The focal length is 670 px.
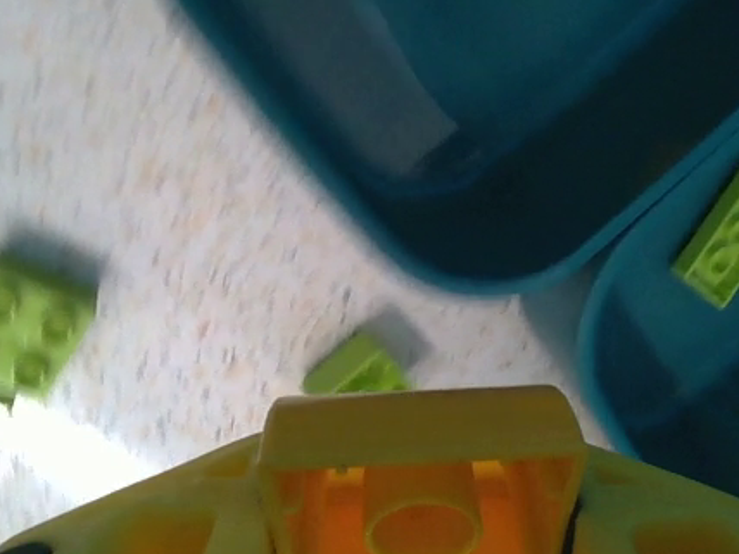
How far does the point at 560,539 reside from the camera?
0.221 feet

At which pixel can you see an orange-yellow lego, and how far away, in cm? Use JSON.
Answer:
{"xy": [423, 542], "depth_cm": 7.2}

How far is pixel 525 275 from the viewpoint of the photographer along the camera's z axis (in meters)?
0.193

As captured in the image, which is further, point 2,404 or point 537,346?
point 537,346

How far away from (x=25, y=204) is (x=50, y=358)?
4.6 cm

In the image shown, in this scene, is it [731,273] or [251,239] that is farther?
[731,273]

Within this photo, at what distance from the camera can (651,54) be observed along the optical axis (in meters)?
0.237

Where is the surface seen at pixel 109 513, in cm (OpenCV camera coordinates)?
(-2.6, 2.4, 7.1)

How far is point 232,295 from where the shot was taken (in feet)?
0.774

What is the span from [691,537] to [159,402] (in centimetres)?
20.6

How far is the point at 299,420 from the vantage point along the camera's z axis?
0.072 metres

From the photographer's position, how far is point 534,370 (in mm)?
291

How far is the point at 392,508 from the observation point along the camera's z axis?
0.226ft

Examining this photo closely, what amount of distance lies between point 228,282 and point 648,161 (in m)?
0.143

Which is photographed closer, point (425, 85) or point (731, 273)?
point (425, 85)

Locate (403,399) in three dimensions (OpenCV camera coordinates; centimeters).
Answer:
(0.4, 1.3, 7.3)

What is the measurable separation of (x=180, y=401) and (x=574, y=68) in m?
0.187

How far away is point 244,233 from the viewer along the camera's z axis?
0.753 ft
